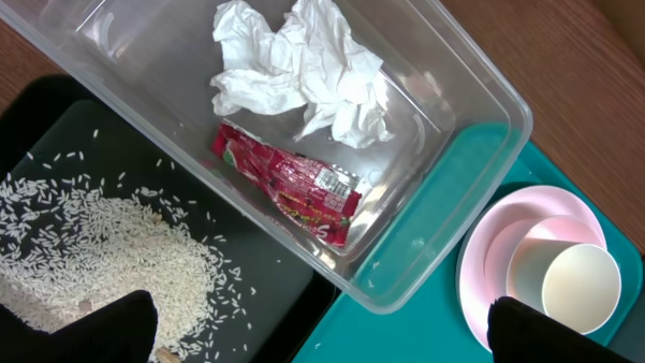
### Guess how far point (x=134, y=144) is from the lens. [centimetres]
28.7 centimetres.

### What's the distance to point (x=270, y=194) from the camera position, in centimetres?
28.3 centimetres.

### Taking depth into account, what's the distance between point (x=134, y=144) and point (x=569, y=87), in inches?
17.6 inches.

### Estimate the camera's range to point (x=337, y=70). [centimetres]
26.6 centimetres.

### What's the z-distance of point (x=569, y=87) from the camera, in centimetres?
38.6 centimetres.

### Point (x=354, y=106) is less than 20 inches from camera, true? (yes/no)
Yes.

